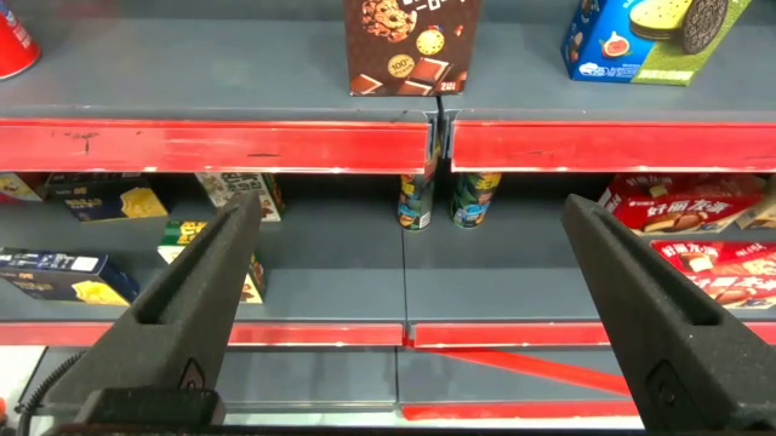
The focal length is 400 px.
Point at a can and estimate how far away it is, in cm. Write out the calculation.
Position in the image: (475, 187)
Edges: (454, 191), (489, 203)
Apparent span = √((489 − 454)² + (203 − 191)²) = 37 px
Actual span ≈ 5.9 cm
Distance = focal length × actual span ÷ apparent span = 400 × 5.9 ÷ 37 = 63.8 cm
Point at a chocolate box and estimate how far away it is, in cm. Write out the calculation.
Position in the image: (408, 35)
Edges: (347, 47), (472, 47)
Apparent span = 472 − 347 = 125 px
Actual span ≈ 9.0 cm
Distance = focal length × actual span ÷ apparent span = 400 × 9.0 ÷ 125 = 28.8 cm
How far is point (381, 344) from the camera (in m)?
0.619
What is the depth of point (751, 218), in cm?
67.9
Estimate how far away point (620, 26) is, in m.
0.285
